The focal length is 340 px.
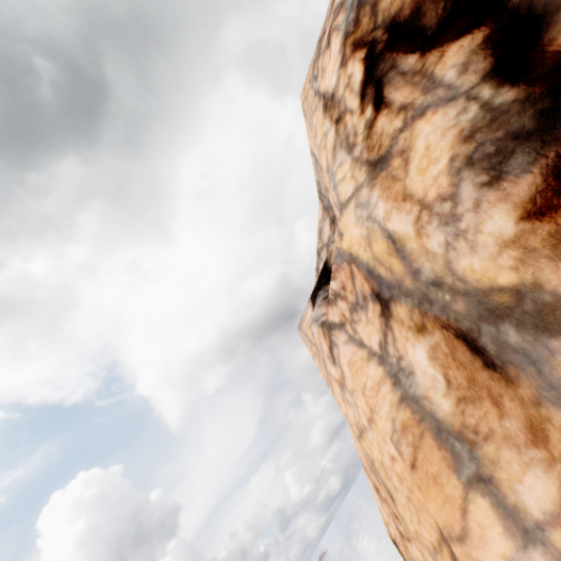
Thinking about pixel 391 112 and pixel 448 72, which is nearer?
pixel 448 72

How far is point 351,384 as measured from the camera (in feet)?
15.0

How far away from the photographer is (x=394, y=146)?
299cm

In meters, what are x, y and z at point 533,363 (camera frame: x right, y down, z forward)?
(1.59, 0.51, 2.17)

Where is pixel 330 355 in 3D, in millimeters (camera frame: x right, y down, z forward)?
(800, 1121, 5219)

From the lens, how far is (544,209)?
189cm

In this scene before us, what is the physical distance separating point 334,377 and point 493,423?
116 inches

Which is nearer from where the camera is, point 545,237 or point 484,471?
point 545,237

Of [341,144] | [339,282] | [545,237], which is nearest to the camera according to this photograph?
[545,237]

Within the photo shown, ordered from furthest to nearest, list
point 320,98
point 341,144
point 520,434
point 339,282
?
point 320,98 > point 339,282 > point 341,144 > point 520,434

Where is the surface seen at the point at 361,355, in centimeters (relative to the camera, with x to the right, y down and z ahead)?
(100, 88, 413)

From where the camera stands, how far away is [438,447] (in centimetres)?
295

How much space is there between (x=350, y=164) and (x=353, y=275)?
47.4 inches

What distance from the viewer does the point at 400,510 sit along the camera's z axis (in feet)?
13.5

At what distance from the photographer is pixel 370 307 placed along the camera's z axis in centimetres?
372

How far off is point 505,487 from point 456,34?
345 centimetres

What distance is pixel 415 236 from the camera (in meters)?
2.74

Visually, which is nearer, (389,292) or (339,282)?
(389,292)

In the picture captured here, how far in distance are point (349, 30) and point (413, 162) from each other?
2.37 metres

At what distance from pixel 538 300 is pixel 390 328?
1606mm

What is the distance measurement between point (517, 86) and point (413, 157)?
75cm

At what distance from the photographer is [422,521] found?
11.7 feet

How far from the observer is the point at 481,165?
2.23m
